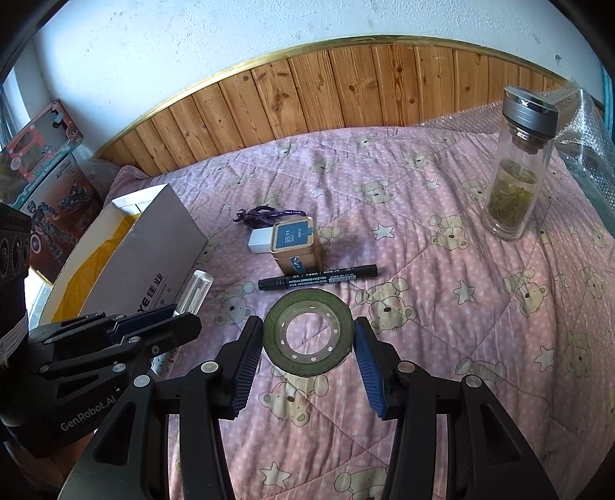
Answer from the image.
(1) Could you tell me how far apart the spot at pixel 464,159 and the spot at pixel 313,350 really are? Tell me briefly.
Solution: 41.8 centimeters
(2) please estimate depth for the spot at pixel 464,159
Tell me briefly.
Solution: Its depth is about 34.2 centimeters.
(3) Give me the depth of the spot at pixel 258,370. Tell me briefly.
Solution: Estimated at 21.6 centimeters.
